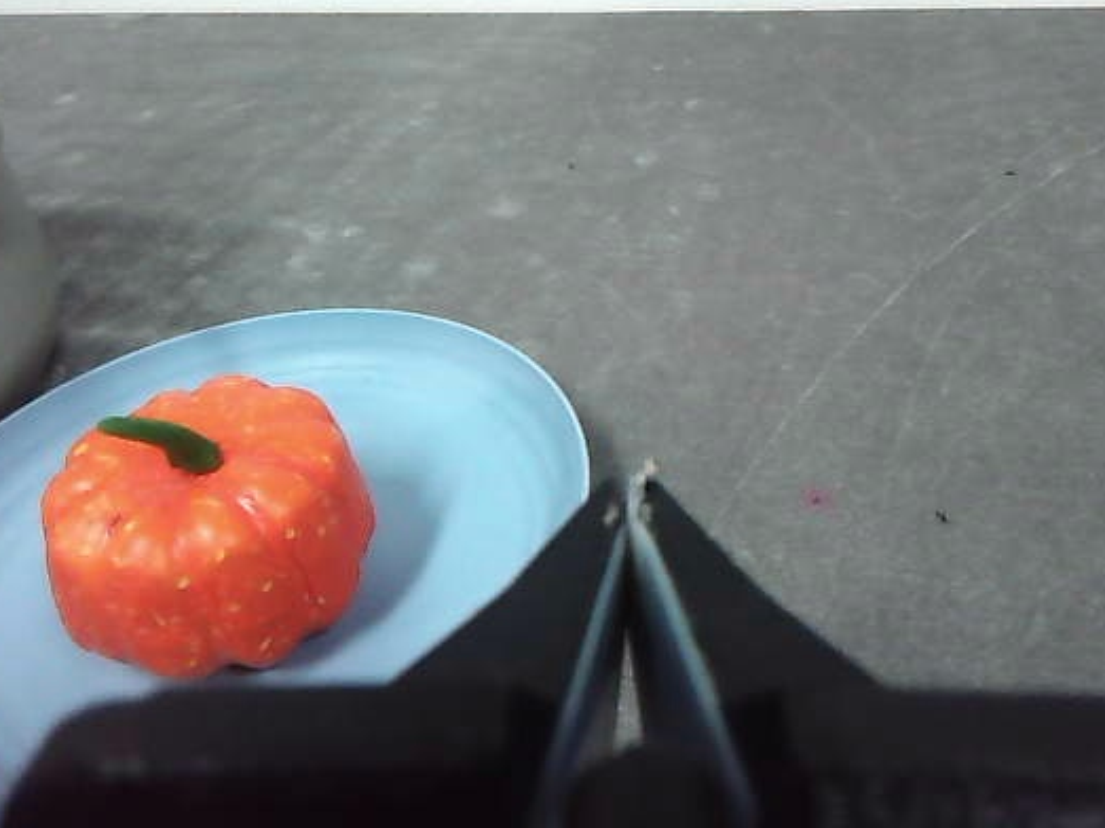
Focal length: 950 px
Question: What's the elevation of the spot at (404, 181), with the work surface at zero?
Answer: Its height is 0.0 cm.

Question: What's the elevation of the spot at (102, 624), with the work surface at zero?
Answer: It's 3.6 cm up.

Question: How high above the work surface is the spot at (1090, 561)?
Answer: Its height is 0.0 cm.

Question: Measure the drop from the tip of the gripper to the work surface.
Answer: The tips are 11.6 cm up.

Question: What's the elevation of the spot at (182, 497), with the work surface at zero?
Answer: Its height is 5.5 cm.

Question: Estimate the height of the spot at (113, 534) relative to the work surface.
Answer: Its height is 5.5 cm.

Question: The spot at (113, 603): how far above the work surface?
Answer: It's 4.3 cm up.

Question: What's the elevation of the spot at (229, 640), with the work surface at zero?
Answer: It's 2.7 cm up.

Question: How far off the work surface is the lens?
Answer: It's 21.3 cm up.

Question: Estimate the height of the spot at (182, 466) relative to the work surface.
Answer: It's 5.8 cm up.

